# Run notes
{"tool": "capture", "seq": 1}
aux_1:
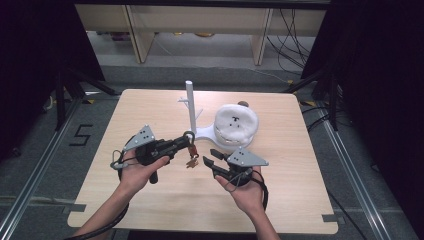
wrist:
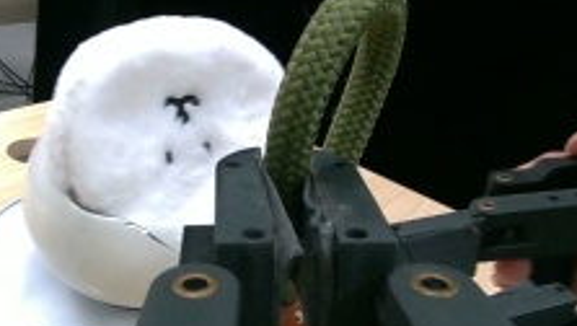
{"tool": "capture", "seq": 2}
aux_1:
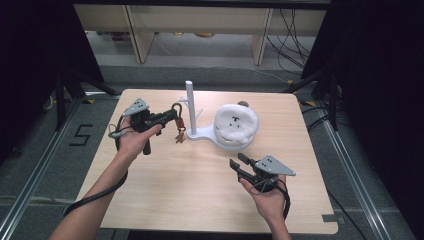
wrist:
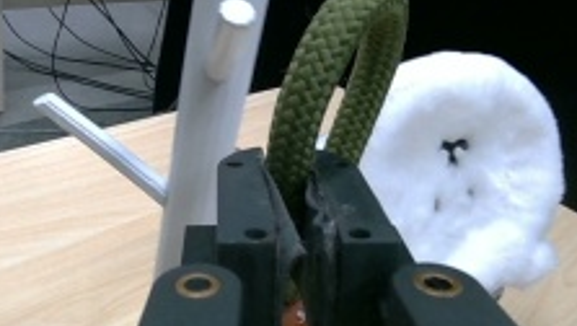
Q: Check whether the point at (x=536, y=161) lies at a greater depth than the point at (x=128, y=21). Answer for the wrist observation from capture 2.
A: no
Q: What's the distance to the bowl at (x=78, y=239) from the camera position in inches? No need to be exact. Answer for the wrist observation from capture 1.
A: 11
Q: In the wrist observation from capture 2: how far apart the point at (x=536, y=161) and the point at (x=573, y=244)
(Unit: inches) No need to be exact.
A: 9
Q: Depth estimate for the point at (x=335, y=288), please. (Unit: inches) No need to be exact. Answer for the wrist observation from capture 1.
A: 3
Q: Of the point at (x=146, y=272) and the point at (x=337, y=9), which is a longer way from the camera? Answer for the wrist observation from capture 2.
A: point at (x=146, y=272)
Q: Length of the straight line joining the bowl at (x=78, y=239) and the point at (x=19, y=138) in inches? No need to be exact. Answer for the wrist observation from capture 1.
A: 11
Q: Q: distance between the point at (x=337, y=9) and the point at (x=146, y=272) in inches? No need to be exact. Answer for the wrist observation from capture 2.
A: 11
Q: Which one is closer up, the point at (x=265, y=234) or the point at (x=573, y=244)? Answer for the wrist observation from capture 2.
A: point at (x=265, y=234)
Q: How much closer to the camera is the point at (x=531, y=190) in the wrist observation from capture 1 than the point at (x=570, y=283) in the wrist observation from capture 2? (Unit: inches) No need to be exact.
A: 10
